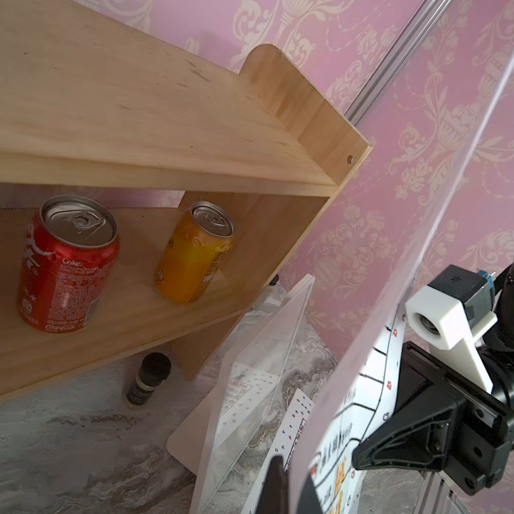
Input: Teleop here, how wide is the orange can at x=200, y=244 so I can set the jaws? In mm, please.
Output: 60mm
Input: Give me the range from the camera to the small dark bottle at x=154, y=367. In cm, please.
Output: 47cm
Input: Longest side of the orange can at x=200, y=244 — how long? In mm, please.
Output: 120mm
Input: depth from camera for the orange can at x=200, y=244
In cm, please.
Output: 35cm
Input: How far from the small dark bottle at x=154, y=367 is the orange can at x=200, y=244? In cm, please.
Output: 22cm
